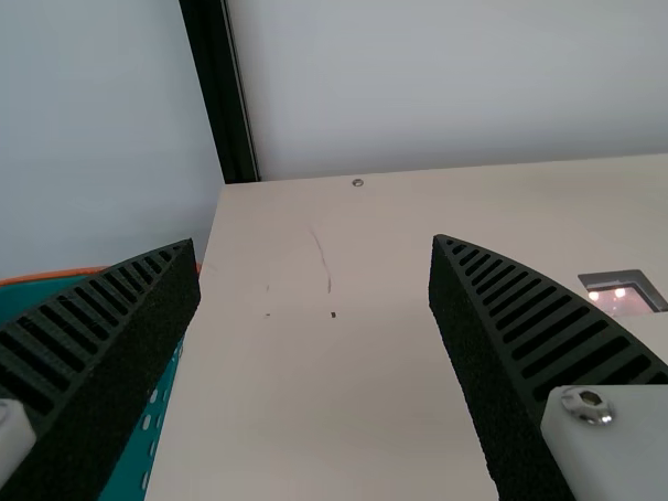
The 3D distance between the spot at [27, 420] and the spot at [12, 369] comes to 16 millimetres.
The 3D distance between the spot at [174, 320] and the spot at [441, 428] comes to 238 millimetres.
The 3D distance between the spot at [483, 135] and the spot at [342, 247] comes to 268 millimetres.
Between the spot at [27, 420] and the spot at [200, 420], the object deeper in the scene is the spot at [200, 420].
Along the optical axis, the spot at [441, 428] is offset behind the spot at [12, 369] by 220 millimetres.
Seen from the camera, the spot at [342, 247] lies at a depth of 435 millimetres.
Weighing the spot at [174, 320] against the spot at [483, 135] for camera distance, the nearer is the spot at [174, 320].
